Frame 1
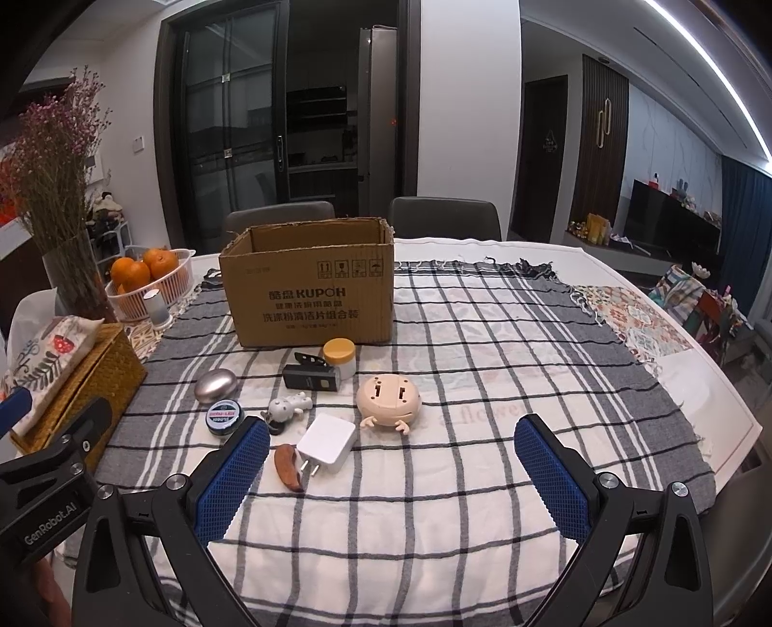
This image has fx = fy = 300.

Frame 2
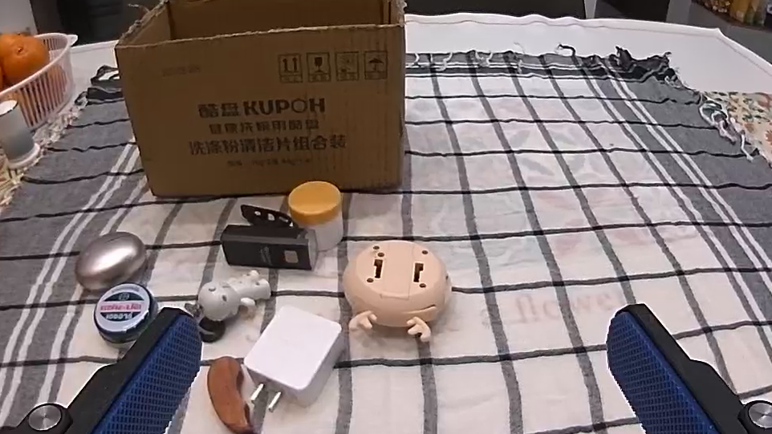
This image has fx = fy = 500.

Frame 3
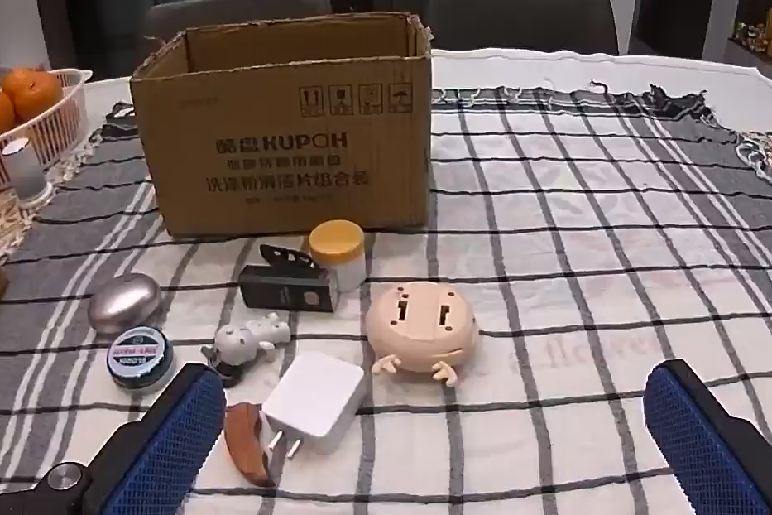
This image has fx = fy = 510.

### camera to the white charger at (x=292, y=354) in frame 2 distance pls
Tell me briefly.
The camera is 0.272 m from the white charger at (x=292, y=354) in frame 2.

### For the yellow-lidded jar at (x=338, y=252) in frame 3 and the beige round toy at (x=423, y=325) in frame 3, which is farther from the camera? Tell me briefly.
I'd go with the yellow-lidded jar.

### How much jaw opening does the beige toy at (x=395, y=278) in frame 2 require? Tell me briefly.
I'd estimate 0.069 m.

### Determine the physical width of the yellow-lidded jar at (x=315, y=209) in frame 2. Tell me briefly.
Around 0.037 m across.

